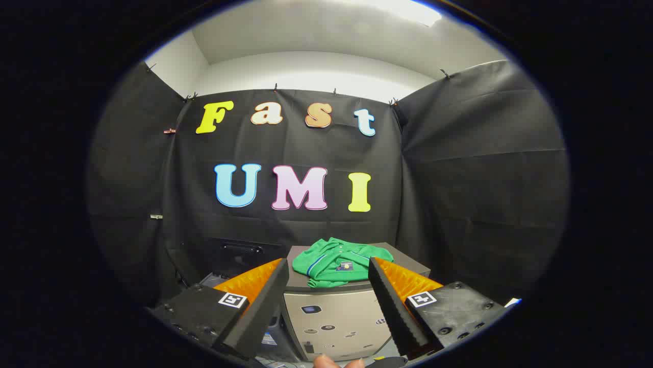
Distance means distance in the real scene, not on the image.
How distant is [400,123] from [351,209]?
0.867m

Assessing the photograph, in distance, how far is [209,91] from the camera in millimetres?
891

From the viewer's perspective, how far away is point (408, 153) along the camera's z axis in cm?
107.0

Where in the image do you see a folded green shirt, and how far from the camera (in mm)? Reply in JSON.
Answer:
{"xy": [336, 261], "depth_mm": 370}

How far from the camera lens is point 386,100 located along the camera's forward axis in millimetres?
1224

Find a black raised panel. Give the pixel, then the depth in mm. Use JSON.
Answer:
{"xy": [240, 255], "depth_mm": 551}

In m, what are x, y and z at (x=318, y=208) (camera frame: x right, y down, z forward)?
(-0.077, 0.124, 1.046)

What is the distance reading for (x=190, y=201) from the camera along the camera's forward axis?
0.824 meters

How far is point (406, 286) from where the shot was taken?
0.085 meters

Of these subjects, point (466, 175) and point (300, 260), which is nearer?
point (300, 260)

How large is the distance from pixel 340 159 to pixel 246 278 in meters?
1.072

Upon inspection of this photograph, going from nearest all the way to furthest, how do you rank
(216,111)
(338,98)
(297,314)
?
(297,314) < (216,111) < (338,98)

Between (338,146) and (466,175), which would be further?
(338,146)

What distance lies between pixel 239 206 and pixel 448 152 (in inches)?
49.89

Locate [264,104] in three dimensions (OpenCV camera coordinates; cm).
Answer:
(-48.9, -73.9, 101.3)

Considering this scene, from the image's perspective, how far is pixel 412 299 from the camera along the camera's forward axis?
0.062m

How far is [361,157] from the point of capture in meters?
1.144

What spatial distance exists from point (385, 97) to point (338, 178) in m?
0.974

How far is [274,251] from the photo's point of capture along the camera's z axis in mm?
579
